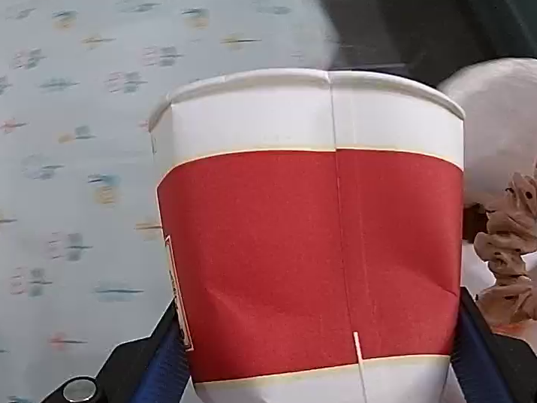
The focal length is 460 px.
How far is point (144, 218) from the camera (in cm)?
23.9
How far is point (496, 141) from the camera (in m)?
0.373
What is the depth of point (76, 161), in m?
0.244
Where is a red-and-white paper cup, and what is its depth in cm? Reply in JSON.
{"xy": [309, 193], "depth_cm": 10.0}
